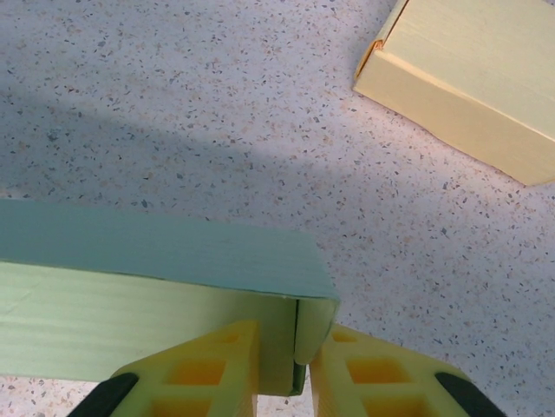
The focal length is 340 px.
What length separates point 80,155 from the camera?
0.676 feet

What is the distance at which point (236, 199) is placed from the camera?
210mm

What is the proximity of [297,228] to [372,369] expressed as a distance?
0.140 metres

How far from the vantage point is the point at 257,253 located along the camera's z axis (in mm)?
94

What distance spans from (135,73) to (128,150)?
0.184ft

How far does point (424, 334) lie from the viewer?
0.202 metres

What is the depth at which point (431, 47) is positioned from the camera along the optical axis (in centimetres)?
20.7

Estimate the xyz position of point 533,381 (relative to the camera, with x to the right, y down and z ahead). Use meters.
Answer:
(0.153, 0.102, 0.202)

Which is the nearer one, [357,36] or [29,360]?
[29,360]

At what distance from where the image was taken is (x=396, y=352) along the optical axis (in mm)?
71

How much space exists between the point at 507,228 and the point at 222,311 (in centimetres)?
21.8

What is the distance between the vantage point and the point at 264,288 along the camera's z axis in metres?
0.076

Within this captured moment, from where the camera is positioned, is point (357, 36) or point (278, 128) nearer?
point (278, 128)

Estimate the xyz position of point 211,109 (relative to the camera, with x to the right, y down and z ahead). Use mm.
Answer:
(-45, -67, 224)

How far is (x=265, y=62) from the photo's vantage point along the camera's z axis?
0.781ft

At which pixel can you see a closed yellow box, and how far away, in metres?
[477, 78], 0.204 metres

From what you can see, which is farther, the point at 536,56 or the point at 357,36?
the point at 357,36

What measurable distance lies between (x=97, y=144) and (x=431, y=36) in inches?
8.58
